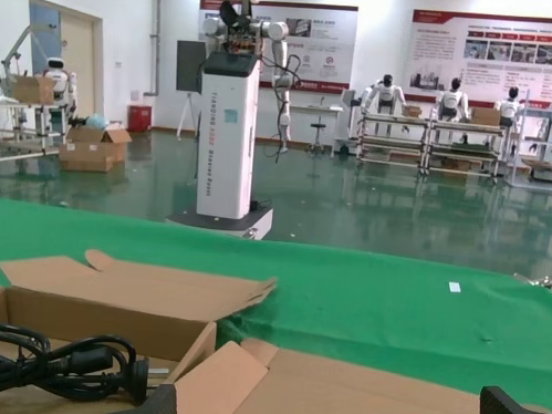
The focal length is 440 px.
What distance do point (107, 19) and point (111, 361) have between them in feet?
22.891

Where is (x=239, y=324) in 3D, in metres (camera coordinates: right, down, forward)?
(-0.044, 0.144, 0.527)

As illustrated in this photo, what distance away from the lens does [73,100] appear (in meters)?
5.402

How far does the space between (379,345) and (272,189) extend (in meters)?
4.038

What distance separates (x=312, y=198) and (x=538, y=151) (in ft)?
11.205

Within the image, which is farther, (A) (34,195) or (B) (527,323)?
(A) (34,195)

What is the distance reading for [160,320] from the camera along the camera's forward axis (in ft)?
1.511

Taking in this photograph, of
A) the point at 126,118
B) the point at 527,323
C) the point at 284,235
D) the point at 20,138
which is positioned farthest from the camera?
the point at 126,118

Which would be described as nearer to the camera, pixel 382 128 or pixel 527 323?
pixel 527 323

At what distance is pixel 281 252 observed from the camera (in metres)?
0.781

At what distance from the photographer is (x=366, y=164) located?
241.11 inches

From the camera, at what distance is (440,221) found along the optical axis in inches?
152.77

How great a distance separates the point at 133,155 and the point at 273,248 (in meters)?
5.375

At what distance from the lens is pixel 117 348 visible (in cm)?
43.1

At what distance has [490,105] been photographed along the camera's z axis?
20.122 ft

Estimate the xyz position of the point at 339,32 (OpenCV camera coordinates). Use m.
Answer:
(0.931, -2.563, 6.381)

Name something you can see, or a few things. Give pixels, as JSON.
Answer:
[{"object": "cord", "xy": [45, 370]}]

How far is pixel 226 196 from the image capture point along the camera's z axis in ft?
8.663
